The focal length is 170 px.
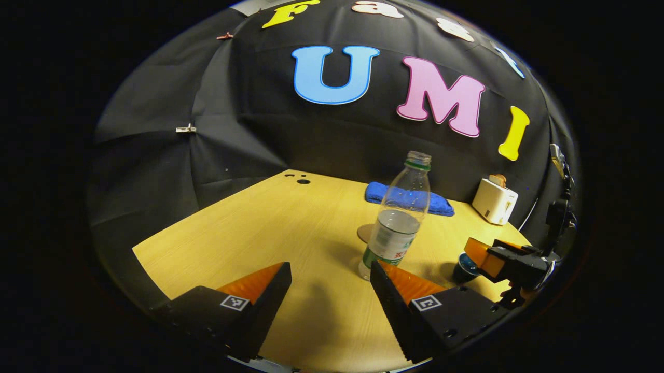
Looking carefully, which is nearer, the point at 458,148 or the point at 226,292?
the point at 226,292

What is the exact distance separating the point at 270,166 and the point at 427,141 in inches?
26.07

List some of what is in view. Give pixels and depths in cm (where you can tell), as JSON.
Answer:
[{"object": "teacup", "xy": [466, 265], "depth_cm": 19.7}, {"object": "round brown coaster", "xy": [364, 233], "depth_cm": 36.2}, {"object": "water bottle", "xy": [395, 217]}, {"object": "wooden table", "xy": [249, 228], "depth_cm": 32.6}]

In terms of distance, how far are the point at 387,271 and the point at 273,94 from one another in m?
0.713

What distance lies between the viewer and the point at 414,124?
0.502m

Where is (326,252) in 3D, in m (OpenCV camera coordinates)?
(-0.017, 0.132, 0.294)

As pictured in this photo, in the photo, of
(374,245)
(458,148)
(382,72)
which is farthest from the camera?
(458,148)

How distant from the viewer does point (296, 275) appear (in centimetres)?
22.9

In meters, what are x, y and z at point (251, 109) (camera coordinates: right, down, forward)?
(-0.364, -0.393, 0.578)

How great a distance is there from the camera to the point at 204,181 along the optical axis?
568 millimetres

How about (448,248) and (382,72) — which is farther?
(382,72)

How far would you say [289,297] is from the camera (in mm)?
184

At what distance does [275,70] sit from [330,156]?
48.1 centimetres

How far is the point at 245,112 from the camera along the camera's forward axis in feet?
1.919

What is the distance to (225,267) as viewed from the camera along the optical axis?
8.07 inches

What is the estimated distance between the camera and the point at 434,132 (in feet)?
1.635

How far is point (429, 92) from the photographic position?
41.7cm

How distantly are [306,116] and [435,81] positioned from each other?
512mm
